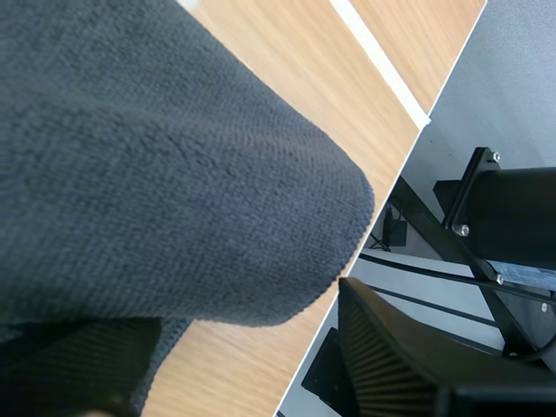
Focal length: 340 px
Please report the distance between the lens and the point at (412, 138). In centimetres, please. Around 21.2cm
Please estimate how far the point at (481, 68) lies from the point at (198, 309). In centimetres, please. Around 72.5cm
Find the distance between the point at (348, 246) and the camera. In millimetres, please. Around 116mm
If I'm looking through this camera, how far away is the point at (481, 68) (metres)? Around 0.631m
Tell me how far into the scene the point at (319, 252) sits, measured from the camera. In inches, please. Around 4.4in
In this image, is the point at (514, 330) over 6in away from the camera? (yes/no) Yes
